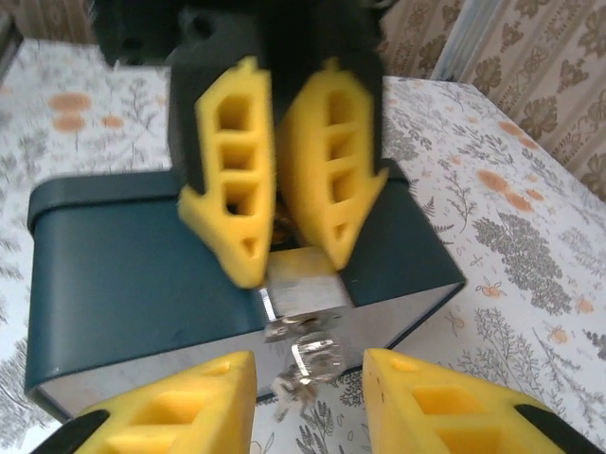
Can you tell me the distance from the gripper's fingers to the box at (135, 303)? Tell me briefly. Something like 6.2cm.
